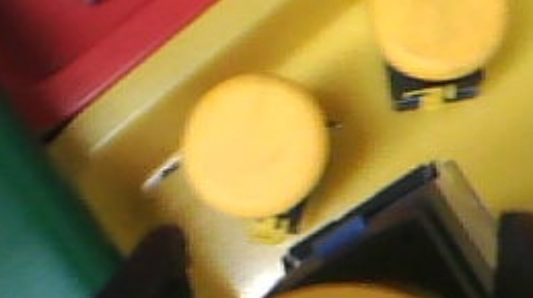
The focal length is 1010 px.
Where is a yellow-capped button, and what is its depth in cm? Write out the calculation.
Position in the image: (256, 130)
Opposite edges: (182, 145), (328, 145)
Size in pixels = 328 - 182 = 146 px
Physical size ≈ 3.8 cm
Distance = focal length × physical size / size in pixels = 1010 × 3.8 / 146 = 26.3 cm
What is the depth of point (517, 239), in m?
0.106
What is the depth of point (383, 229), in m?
0.135
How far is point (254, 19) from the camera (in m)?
0.318
